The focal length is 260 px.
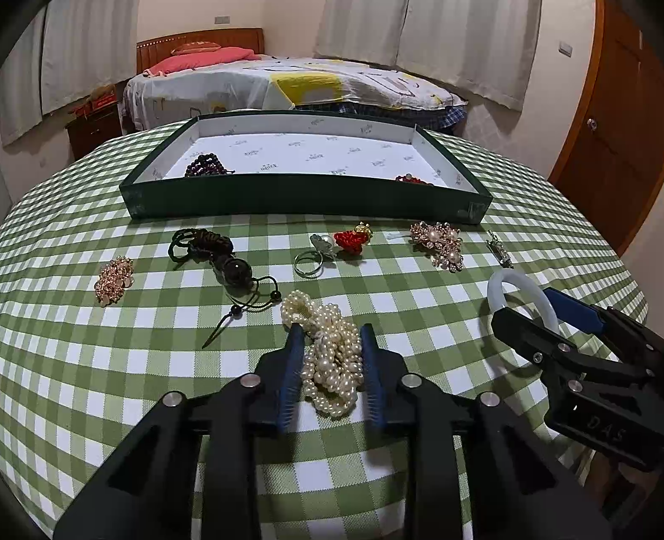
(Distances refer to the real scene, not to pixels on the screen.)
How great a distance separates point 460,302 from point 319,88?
613 mm

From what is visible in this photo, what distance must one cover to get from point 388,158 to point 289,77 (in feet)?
1.249

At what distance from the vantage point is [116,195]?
20.3 centimetres

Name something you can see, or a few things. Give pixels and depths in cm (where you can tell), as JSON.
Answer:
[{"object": "pearl strand", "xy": [327, 358]}, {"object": "bed", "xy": [290, 86], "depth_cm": 47.6}, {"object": "small gold brooch", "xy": [114, 280], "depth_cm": 13.1}, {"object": "dark bead bracelet", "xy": [205, 166]}, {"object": "green tray", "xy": [299, 193], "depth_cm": 18.5}, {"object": "black cord pendant", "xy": [218, 257]}]

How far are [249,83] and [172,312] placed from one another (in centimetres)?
58.8

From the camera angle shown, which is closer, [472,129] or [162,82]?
[162,82]

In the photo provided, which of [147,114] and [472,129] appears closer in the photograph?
[147,114]

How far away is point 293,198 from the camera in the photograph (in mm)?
188

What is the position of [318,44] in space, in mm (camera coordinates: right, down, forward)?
(-113, -1878, 1562)

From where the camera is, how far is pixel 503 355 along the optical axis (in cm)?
13.1

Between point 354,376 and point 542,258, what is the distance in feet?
0.797

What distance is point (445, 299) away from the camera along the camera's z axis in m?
0.158

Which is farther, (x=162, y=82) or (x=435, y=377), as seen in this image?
(x=162, y=82)

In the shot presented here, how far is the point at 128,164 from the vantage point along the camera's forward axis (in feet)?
0.842

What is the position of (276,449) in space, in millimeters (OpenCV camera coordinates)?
(-24, 77, 90)

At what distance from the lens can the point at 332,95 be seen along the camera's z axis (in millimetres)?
567

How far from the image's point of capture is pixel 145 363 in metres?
0.104

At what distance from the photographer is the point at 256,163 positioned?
0.254 m
